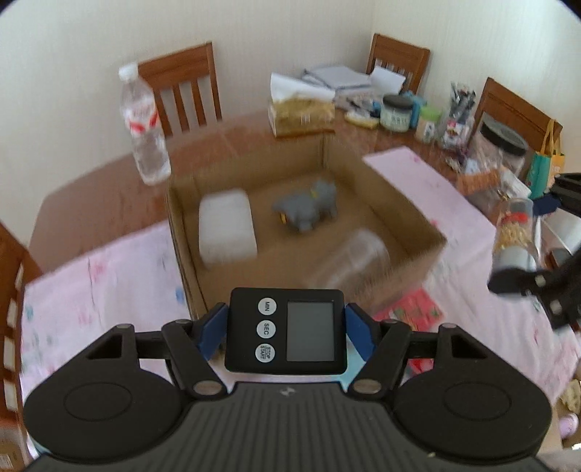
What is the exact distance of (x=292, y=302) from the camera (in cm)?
14.4

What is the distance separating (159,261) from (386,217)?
0.301m

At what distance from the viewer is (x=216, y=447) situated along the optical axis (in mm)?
40

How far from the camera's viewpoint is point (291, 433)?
0.147 feet

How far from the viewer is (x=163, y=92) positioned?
36.70 inches

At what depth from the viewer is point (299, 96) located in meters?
0.493

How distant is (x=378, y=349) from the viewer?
78 millimetres

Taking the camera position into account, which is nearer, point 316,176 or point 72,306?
point 72,306

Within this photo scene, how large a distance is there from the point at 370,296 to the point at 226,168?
0.250m

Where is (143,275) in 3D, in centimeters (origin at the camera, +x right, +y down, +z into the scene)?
(-18.7, 4.2, 31.5)

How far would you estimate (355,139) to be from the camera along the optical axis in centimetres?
52.0

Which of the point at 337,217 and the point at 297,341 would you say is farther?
the point at 337,217

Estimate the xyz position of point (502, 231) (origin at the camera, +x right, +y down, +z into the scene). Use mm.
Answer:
(169, -10, 162)

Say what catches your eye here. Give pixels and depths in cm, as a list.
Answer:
- capsule bottle [513, 232]: 15.2 cm
- black digital timer [285, 332]: 13.5 cm
- pink cloth [90, 275]: 31.2 cm
- red packet [414, 309]: 25.6 cm
- cardboard box [403, 210]: 29.2 cm

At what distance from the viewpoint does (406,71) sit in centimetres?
106.4

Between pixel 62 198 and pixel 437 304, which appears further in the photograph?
pixel 62 198

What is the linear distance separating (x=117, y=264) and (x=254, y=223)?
0.204 metres

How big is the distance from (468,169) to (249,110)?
1138mm
